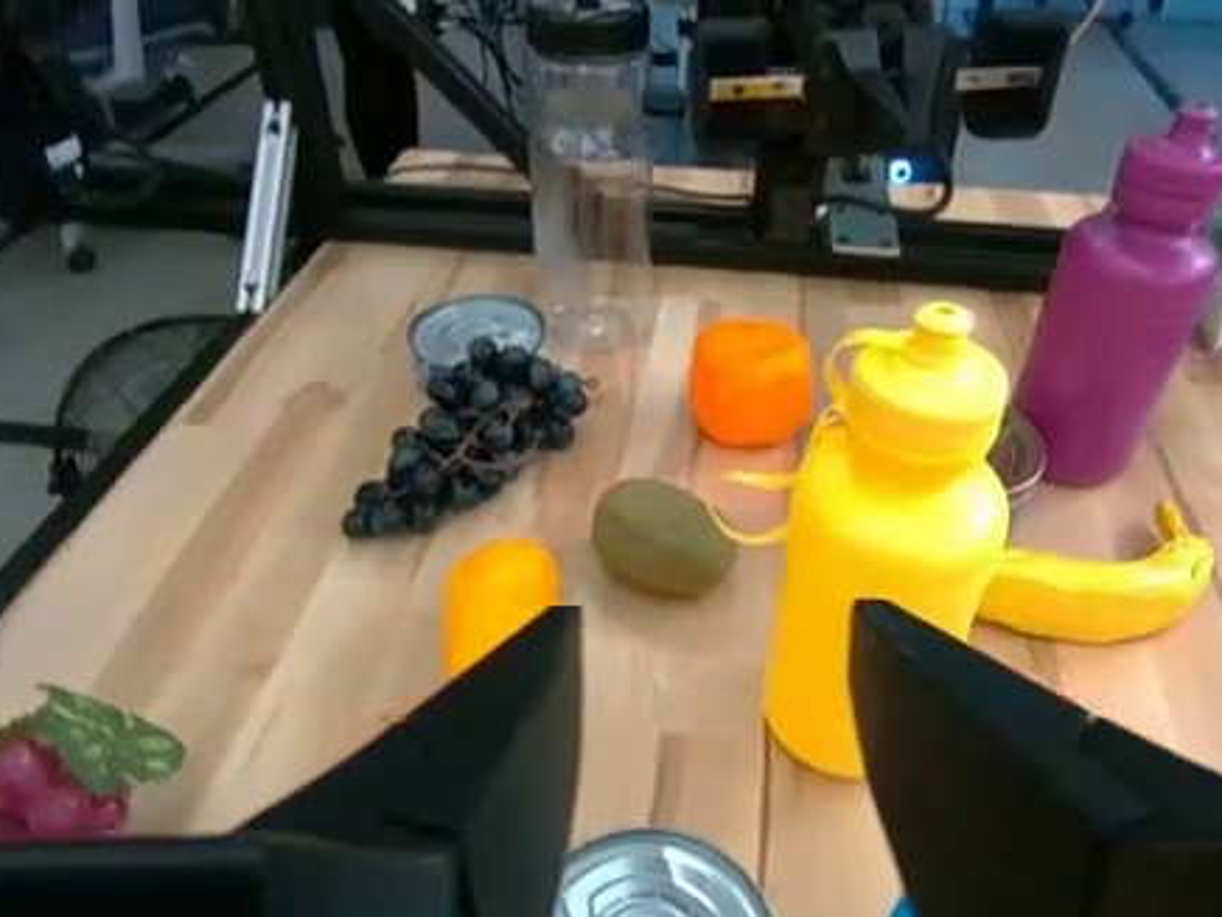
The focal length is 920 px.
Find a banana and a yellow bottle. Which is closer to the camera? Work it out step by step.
Banana: at (1086, 601), depth ≈ 40.8 cm
Yellow bottle: at (898, 500), depth ≈ 28.8 cm
Depths: 28.8 < 40.8
Answer: yellow bottle
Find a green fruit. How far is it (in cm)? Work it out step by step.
Position in the image: (662, 545)
Edge pixels: (595, 510), (728, 567)
Size in the image = √((728 - 595)² + (567 - 510)²) = 145 px
True size ≈ 6.9 cm
Depth = focal length × true size / size in the image = 920 × 6.9 / 145 = 43.8 cm
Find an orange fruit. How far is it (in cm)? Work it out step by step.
Position in the image: (505, 576)
Edge pixels: (444, 629), (548, 552)
Size in the image = √((548 - 444)² + (629 - 552)²) = 129 px
True size ≈ 5.7 cm
Depth = focal length × true size / size in the image = 920 × 5.7 / 129 = 40.7 cm
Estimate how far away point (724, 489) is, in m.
0.505
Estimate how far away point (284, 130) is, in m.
0.649
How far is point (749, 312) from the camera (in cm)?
64.7
